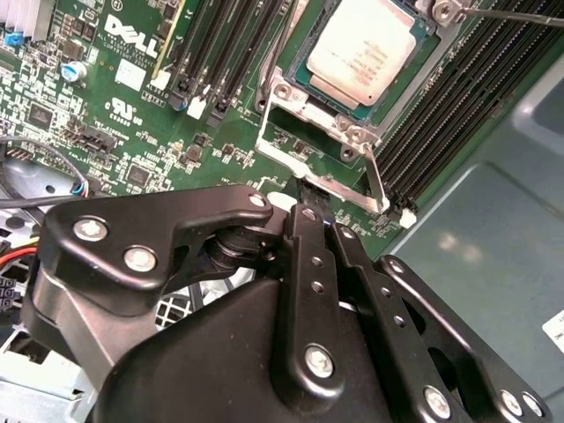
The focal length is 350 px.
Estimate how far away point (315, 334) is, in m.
0.070
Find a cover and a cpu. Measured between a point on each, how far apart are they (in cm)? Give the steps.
Cover: at (304, 171), depth ≈ 16.8 cm
Cpu: at (361, 54), depth ≈ 16.8 cm
Difference in the image plane ≈ 6.3 cm
Depth difference = 16.8 - 16.8 = 0.0 cm
Distance = √(difference in the image plane² + depth difference²) = √(6.3² + 0.0²) = 6.3 cm
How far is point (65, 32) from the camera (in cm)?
16.7
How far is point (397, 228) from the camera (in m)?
0.230
